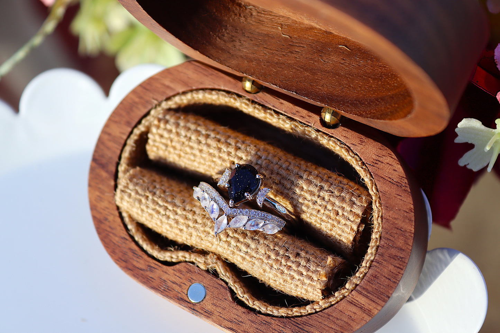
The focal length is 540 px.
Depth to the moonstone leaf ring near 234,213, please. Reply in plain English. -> I'd say 4.3 inches.
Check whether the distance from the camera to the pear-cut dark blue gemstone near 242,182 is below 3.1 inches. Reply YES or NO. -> NO
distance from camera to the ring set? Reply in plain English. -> It's about 4.3 inches away.
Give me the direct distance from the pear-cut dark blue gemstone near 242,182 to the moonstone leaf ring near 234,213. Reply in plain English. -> Close to 0.3 inches.
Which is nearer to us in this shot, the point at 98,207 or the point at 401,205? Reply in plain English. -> Pretty sure it's the point at 401,205.
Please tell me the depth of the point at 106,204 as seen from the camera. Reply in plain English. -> It's 4.8 inches away.
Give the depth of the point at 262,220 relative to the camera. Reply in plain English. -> 4.3 inches or so.
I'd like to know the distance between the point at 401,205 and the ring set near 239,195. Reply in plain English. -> Approximately 1.2 inches.
